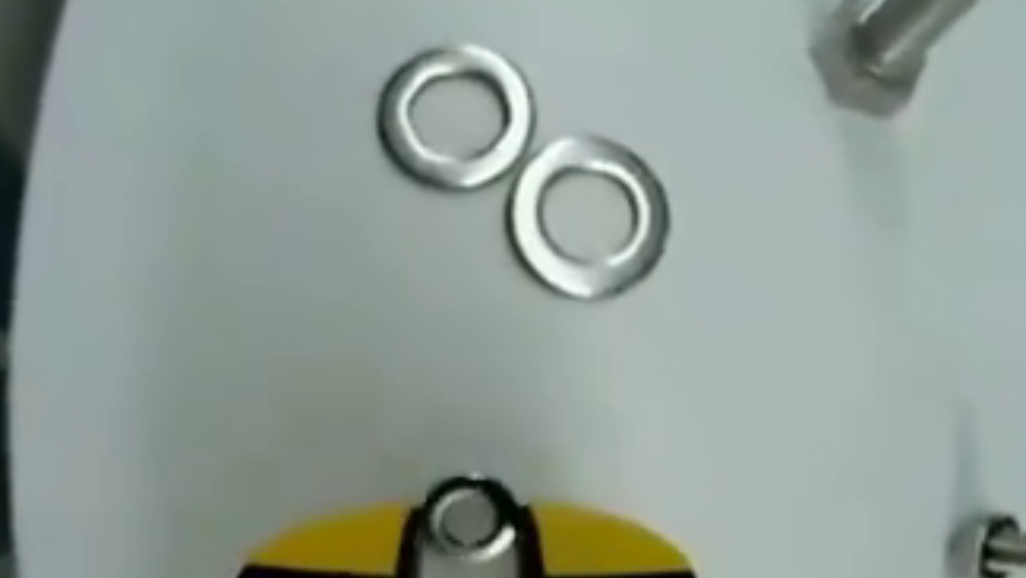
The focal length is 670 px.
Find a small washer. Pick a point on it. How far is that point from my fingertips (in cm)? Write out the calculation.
Where the fingertips would meet: at (468, 519), depth ≈ 12.5 cm
Small washer: at (576, 153), depth ≈ 14.4 cm
Forward = object depth − fingertip depth = 14.4 − 12.5 = 1.9 cm
Right of the fingertips ≈ 2.4 cm
Down from the fingertips ≈ -7.5 cm
Straight-line distance = √(forward² + right² + down²) = √(1.9² + 2.4² + (-7.5)²) = 8.1 cm
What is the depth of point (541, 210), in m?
0.141
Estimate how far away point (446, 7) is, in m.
0.158
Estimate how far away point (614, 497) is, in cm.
12.3
